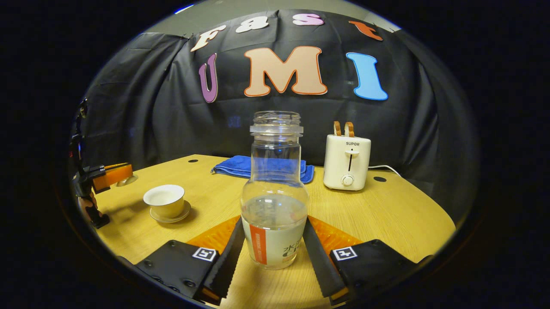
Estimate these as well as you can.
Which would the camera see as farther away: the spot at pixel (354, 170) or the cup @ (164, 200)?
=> spot at pixel (354, 170)
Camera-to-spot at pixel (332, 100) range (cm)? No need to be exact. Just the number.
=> 50
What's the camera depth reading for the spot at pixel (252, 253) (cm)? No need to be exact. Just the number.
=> 11
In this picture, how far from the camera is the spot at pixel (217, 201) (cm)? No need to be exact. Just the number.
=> 29
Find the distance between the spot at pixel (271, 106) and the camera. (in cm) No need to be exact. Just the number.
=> 58
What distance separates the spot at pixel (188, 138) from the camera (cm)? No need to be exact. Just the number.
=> 76
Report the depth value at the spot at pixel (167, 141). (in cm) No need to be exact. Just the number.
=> 84
